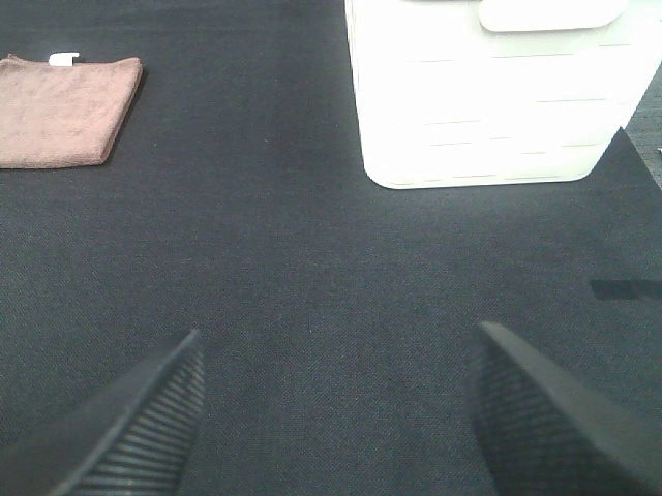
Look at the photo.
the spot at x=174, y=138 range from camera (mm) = 558
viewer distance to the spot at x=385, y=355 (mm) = 398
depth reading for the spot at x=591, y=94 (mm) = 415
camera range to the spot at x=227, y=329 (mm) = 415
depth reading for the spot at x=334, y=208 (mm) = 492
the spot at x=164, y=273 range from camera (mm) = 449
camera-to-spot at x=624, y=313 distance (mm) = 416
